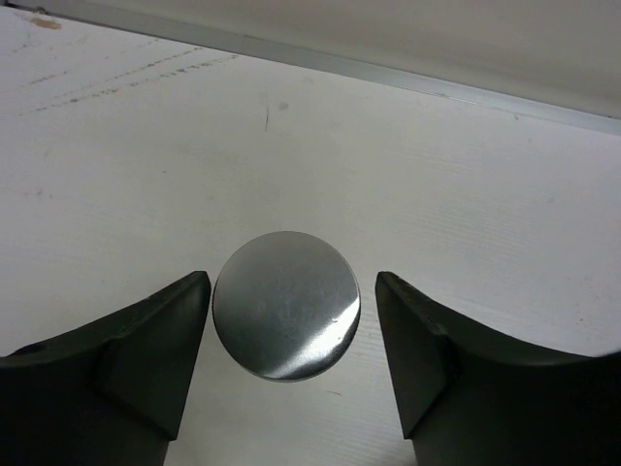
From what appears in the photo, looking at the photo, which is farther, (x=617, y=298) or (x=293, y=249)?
(x=617, y=298)

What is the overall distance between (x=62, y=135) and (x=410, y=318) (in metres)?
0.349

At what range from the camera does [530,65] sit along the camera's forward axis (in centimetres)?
34.2

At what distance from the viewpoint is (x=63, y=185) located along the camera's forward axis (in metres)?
0.316

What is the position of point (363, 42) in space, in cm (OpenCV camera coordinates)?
(5.8, -19.0, 36.5)

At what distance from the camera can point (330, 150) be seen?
331 mm

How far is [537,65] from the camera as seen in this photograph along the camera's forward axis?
0.340m

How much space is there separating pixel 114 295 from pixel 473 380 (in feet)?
0.942

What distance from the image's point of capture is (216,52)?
0.357m

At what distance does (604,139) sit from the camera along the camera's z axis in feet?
1.125

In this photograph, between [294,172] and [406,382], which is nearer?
[406,382]

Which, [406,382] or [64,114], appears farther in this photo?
[64,114]

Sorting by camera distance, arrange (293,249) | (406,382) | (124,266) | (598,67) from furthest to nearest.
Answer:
(598,67) > (124,266) > (293,249) > (406,382)

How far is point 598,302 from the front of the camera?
0.300 meters

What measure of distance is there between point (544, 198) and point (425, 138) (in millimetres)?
115

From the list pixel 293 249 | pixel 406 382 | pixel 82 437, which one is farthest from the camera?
pixel 293 249

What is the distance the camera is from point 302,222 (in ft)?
1.023

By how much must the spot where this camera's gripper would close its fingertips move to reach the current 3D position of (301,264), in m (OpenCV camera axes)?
(0.004, -0.006, 0.001)

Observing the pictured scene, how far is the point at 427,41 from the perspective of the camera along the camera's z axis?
0.348 meters

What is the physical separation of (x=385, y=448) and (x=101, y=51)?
420mm

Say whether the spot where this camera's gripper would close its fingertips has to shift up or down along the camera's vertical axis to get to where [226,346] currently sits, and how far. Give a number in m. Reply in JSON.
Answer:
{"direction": "down", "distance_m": 0.024}

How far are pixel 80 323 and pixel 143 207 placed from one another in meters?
0.102

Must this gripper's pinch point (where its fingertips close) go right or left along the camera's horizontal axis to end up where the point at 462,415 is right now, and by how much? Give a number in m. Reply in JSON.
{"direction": "right", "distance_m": 0.035}

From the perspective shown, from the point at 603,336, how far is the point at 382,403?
18.2 centimetres

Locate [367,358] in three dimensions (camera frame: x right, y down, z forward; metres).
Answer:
(0.048, 0.090, 0.283)

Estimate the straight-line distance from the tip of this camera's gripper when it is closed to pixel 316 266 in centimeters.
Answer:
1.1

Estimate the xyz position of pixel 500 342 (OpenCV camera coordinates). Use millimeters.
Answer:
(41, 21, 77)
